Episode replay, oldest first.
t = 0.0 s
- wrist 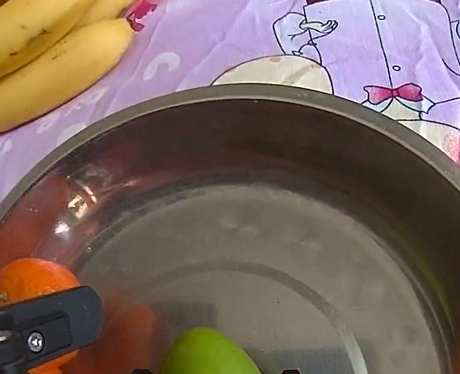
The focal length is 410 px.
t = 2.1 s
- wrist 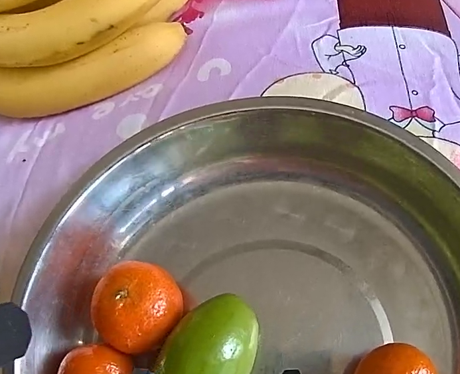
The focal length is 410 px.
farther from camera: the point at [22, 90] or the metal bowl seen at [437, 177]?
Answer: The point at [22, 90]
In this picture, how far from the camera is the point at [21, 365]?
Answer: 15.4cm
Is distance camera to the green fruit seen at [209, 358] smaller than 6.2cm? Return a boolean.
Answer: False
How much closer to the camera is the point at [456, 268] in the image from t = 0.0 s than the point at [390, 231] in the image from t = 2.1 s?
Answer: 6.2cm
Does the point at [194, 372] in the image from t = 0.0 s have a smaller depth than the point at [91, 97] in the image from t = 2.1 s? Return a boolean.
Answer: True
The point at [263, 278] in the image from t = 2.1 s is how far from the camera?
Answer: 18.9cm
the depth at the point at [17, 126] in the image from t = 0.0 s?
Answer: 23.2cm
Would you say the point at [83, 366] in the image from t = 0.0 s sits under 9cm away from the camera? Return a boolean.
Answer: False
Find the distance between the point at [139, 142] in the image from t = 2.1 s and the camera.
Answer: 19.3cm
